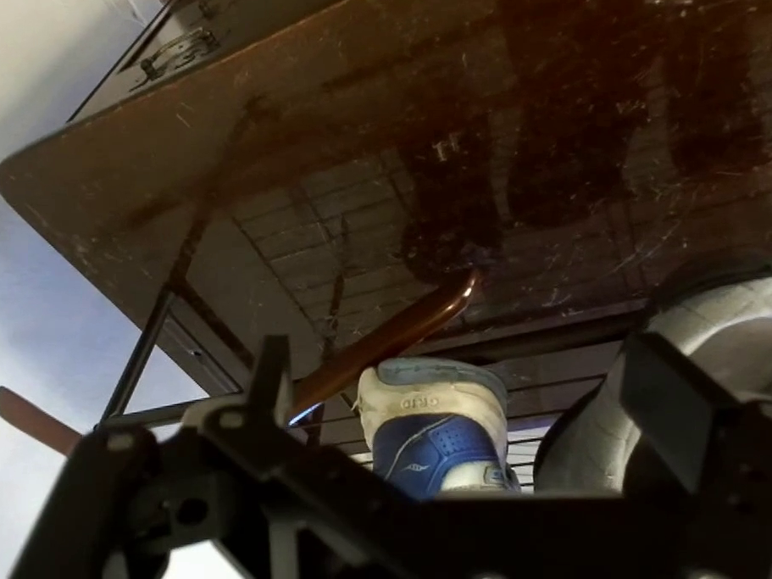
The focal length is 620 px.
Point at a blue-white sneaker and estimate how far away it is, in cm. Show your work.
Location: (431, 399)
Edges: (364, 434), (505, 418)
Span in pixels = √((505 − 364)² + (434 − 418)²) = 142 px
True span ≈ 8.3 cm
Depth = focal length × true span / span in pixels = 620 × 8.3 / 142 = 36.2 cm
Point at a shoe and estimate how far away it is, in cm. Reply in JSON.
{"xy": [756, 313], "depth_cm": 25.7}
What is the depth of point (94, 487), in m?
0.096
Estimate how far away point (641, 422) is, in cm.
15.0
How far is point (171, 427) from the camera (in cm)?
46.6
